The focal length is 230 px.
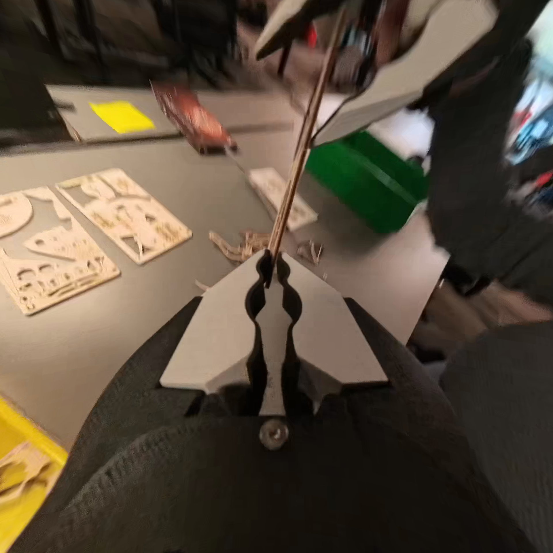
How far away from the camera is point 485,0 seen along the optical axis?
0.371 feet

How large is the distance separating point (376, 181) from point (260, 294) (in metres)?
0.499

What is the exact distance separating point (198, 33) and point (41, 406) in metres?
2.362

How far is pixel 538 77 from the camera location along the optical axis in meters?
3.497

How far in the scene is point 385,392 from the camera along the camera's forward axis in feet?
0.205

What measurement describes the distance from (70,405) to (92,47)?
273.3 cm

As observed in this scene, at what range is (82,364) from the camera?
22.5 centimetres

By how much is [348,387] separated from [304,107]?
999mm

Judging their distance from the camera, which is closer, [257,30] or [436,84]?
[436,84]

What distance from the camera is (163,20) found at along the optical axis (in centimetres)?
158.0

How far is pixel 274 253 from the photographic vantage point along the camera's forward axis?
0.140 m

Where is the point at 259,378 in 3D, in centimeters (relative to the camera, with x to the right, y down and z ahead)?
(-2.0, 12.0, 27.4)

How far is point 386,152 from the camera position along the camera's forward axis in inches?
25.00

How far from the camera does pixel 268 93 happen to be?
2.719 m

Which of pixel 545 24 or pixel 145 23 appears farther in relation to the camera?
pixel 545 24

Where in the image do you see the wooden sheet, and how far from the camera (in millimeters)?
(294, 179), 141 millimeters

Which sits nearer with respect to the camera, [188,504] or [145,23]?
[188,504]

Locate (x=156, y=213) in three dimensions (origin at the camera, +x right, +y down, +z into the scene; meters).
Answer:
(-0.182, -0.095, 0.352)
